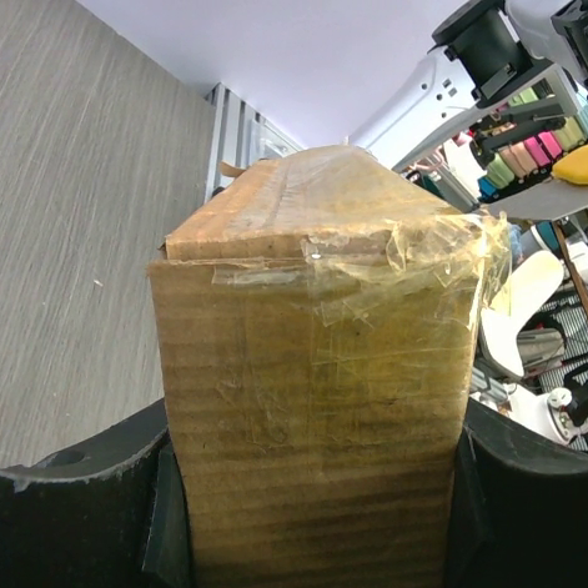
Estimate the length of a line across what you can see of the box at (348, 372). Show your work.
Physical size ~ 5.1 cm
Endpoints: (162, 372), (470, 372)
Size in the image = 470 - 162 = 308 px
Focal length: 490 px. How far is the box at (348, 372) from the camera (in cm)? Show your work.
Depth = focal length * physical size / size in the image = 490 * 5.1 / 308 = 8.1 cm
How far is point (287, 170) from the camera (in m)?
0.14
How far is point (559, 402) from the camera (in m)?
0.99
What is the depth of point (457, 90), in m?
0.47
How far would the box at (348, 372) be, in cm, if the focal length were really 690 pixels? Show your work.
Depth = focal length * physical size / size in the image = 690 * 5.1 / 308 = 11.4 cm
